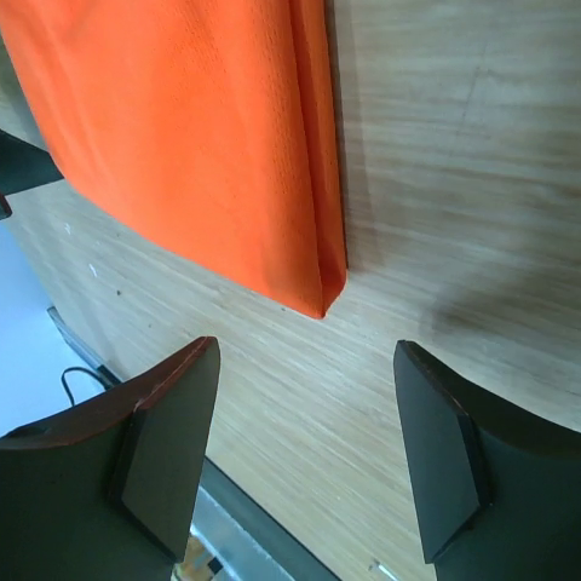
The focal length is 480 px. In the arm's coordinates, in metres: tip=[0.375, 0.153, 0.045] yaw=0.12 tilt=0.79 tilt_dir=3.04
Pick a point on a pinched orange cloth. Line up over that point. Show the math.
Pinched orange cloth: at (183, 111)
Going straight down, the gripper lands at: (368, 299)
Offset right in the image ≈ -0.057 m
Offset up in the image ≈ 0.058 m
Image right, in the arm's axes = (cos(yaw), sin(yaw)) = (cos(0.12), sin(0.12)) = (0.993, 0.120)
Image up, in the arm's axes = (-sin(yaw), cos(yaw)) = (-0.120, 0.993)
Move = offset right × image right + offset up × image up = -0.057 × (0.993, 0.120) + 0.058 × (-0.120, 0.993) = (-0.064, 0.051) m
New position = tip + move = (0.375, 0.153) + (-0.064, 0.051) = (0.311, 0.204) m
Length of the move = √((-0.064)² + 0.051²) = 0.082 m
Already lined up (within 0.02 m)? 0.082 ≥ 0.02, so no
